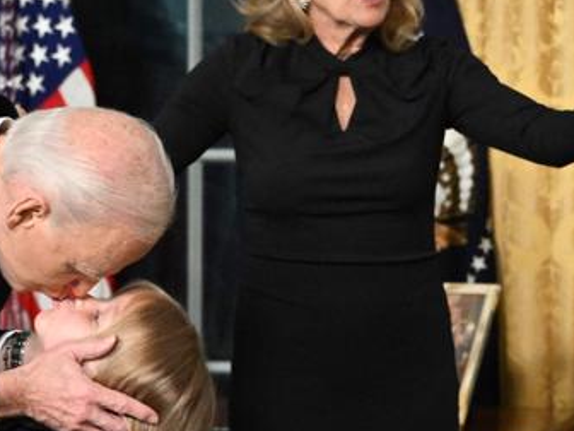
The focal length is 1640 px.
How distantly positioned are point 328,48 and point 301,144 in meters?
0.23

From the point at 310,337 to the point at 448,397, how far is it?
294 millimetres

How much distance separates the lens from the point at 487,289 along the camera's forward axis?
13.4 ft

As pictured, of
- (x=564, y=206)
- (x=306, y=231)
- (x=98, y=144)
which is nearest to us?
(x=98, y=144)

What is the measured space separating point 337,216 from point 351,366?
0.29 meters

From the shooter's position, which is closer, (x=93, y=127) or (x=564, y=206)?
(x=93, y=127)

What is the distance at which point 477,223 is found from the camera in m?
4.23

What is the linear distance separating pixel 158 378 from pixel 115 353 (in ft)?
0.22

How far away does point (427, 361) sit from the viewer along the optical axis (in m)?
3.17

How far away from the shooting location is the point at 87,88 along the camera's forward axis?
4499 mm

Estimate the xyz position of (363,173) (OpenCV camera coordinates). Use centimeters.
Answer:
(15, -8, 314)

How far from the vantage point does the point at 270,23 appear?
3.33m

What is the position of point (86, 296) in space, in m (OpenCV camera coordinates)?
(-0.28, 0.11, 2.30)

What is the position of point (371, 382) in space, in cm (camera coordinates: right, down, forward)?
(16, 32, 315)

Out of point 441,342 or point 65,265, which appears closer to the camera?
point 65,265

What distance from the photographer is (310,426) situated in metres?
3.17

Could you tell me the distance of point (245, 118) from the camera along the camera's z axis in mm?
3255

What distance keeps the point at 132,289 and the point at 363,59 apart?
1.10 m

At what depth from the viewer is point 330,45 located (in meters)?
3.29

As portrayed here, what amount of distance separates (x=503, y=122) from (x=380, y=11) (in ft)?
1.10

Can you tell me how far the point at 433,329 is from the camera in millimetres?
3186

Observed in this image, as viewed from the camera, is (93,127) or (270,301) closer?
(93,127)

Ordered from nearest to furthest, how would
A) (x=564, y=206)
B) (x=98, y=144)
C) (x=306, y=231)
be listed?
(x=98, y=144)
(x=306, y=231)
(x=564, y=206)
